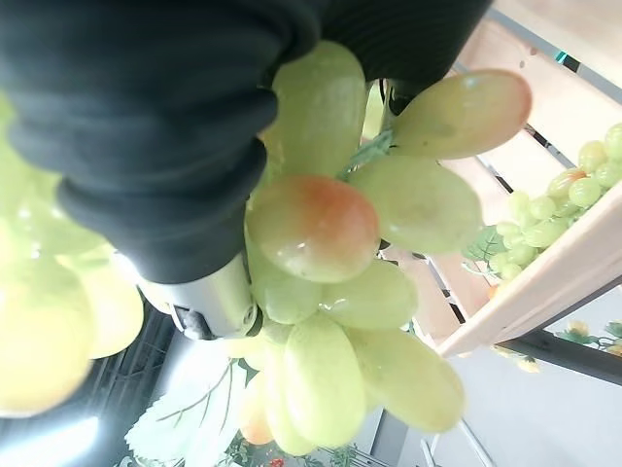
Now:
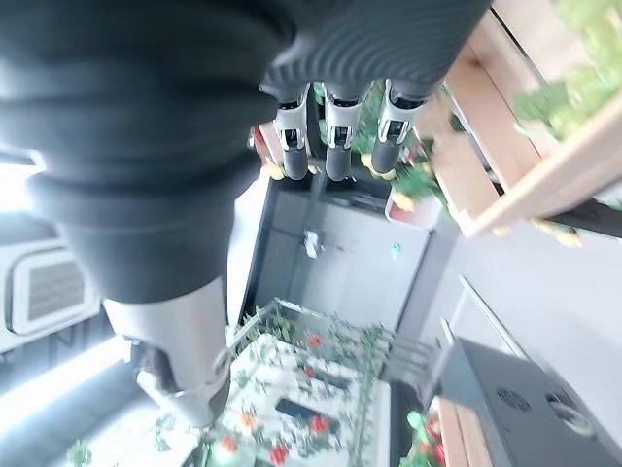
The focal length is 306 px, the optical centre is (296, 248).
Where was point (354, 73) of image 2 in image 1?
moved
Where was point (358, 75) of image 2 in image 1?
moved
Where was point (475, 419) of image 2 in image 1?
out of view
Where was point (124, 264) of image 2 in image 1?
moved
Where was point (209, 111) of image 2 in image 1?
on the gripper
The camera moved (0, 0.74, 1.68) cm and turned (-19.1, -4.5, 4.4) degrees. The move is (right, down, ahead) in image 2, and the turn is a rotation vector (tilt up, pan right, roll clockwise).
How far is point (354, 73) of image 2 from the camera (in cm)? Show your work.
Match in image 1: it moved, so can't triangulate
Depth by eye ≈ 8.8 cm
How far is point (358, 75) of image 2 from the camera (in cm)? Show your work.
Match in image 1: it moved, so can't triangulate
Depth by eye ≈ 8.9 cm
